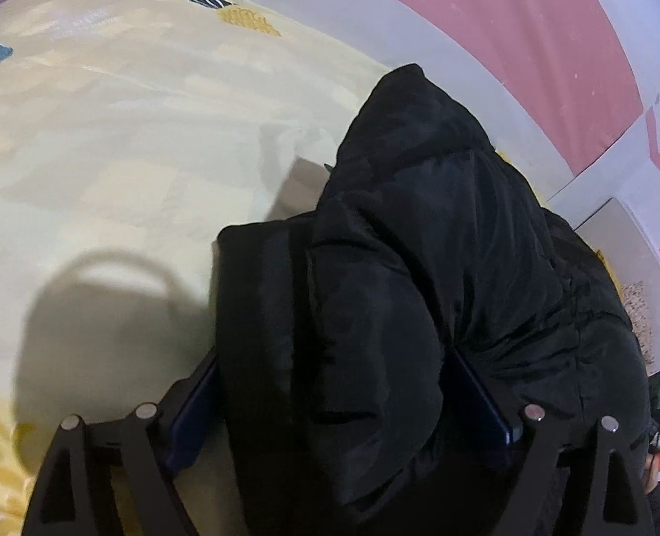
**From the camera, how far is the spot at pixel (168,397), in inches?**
2.8

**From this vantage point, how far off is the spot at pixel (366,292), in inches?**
3.2

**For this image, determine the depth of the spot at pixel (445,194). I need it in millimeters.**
101

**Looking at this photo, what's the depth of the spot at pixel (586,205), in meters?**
0.861

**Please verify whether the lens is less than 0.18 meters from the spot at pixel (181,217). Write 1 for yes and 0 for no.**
1

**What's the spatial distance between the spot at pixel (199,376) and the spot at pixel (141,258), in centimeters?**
5.0

